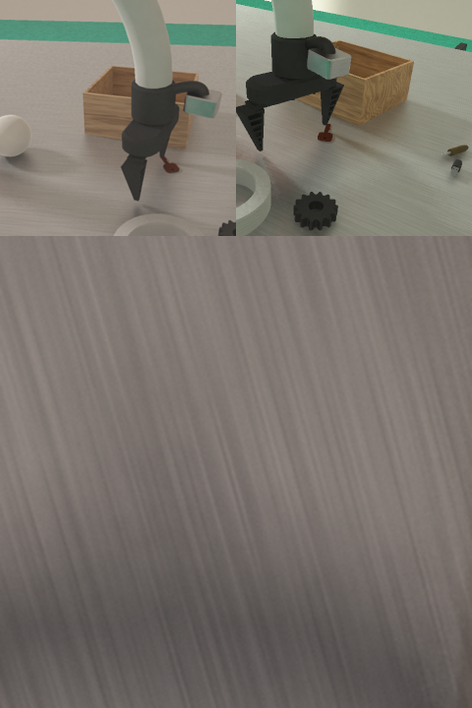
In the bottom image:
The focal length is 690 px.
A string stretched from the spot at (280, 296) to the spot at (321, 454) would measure 2.8 centimeters.
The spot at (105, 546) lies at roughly 12.1 centimeters from the camera.
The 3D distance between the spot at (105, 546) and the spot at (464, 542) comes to 6.3 centimeters.
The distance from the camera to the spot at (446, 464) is 12.6 centimeters.
